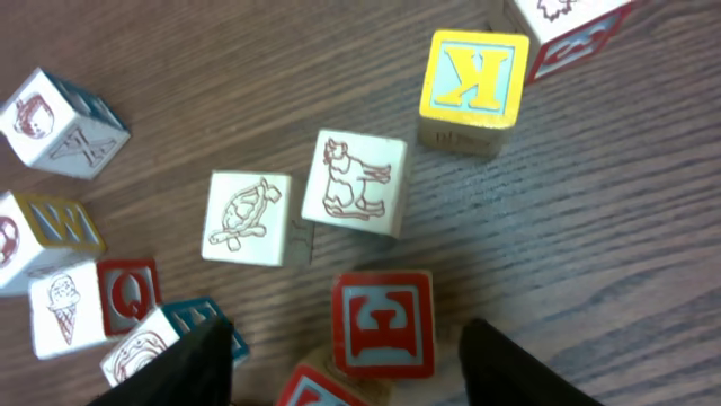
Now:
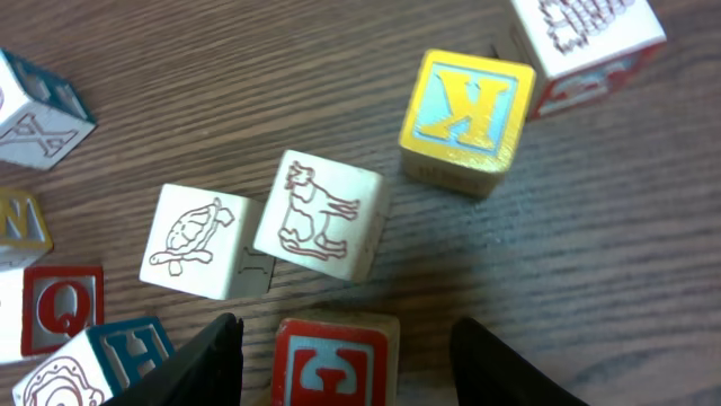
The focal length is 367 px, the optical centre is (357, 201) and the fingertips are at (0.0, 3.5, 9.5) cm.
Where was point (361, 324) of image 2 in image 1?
[404, 270]
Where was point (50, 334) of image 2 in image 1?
[123, 318]
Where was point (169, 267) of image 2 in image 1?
[228, 244]
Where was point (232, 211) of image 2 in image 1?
[279, 188]
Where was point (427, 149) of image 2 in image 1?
[444, 115]
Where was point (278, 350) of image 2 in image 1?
[335, 301]
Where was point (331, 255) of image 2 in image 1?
[372, 215]
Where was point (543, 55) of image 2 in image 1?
[534, 24]
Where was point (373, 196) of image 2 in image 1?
[401, 161]
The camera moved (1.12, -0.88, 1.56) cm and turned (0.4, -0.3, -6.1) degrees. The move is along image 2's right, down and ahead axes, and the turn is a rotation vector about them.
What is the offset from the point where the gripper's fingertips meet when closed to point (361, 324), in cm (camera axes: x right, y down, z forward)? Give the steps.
Match in image 1: (404, 270)
Lens distortion: small
With the camera's turn undone = (404, 270) rotated by (-0.4, 0.3, 6.1) degrees = (398, 277)
Shift in y = 277 - 324 = -47 px
Pixels from centre = 277 - 201 = 76 px
Depth = (focal length · move down - pixels from centre · move ahead) / shift = (367 · (-0.88) - 76 · 1.56) / (-47) = (-322.96 - 118.56) / (-47) = -441.52 / (-47) = 9.4 cm
Right of the camera = (x - centre x) · depth / focal length = (361 - 357) · 9.4 / 367 = 0.1 cm
Down from the camera = (y - centre y) · depth / focal length = (324 - 201) · 9.4 / 367 = 3.2 cm
Offset = (right, down, depth) - fingertips = (0.1, 3.2, 9.4) - (0.0, 3.5, 9.5) = (0.1, -0.3, -0.1) cm
Between the fingers? yes
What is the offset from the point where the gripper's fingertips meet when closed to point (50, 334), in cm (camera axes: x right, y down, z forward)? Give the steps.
Match in image 1: (123, 318)
Lens distortion: small
With the camera's turn undone = (123, 318) rotated by (-0.4, 0.3, 6.1) degrees = (114, 295)
Shift in x = 114 - 50 = 64 px
Pixels from centre = 114 - 357 = -243 px
Depth = (focal length · move right - pixels from centre · move ahead) / shift = (367 · 1.12 - (-243) · 1.56) / 64 = (411.04 - (-379.08)) / 64 = 790.12 / 64 = 12.3 cm
Right of the camera = (x - centre x) · depth / focal length = (50 - 357) · 12.3 / 367 = -10.3 cm
Down from the camera = (y - centre y) · depth / focal length = (334 - 201) · 12.3 / 367 = 4.5 cm
Offset = (right, down, depth) - fingertips = (-10.3, 4.5, 12.3) - (0.0, 3.5, 9.5) = (-10.3, 1.0, 2.8) cm
Between the fingers? no
